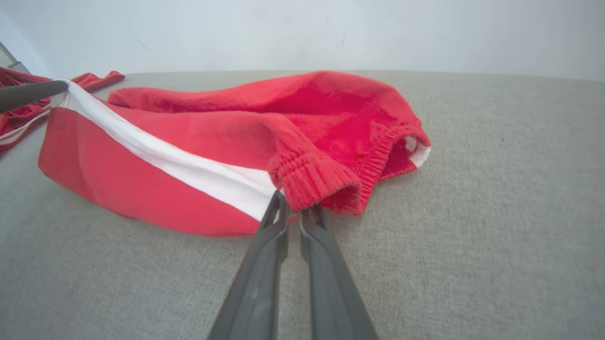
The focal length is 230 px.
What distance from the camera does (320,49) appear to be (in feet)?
1.613

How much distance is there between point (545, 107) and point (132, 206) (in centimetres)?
38.5

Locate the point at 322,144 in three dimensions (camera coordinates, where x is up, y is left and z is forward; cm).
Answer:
(1.8, -1.5, 17.6)

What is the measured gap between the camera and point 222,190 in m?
0.143

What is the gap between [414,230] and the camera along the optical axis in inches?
5.87

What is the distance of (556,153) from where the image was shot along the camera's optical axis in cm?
18.0

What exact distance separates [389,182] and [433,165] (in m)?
0.040

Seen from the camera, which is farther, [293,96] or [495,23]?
[495,23]

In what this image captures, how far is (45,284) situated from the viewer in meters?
0.162

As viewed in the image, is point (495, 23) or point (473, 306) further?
point (495, 23)

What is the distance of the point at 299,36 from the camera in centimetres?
48.6

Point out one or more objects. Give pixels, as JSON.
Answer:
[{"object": "fabric", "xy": [295, 205]}, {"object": "garment", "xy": [293, 118]}]

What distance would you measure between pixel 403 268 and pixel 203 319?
0.122 meters

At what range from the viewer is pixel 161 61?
647 millimetres

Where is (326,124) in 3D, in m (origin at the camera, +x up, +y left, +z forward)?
(0.035, -0.020, 0.184)

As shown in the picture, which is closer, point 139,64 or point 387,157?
point 387,157

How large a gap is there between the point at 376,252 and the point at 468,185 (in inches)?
3.47

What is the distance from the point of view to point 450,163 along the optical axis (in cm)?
18.2
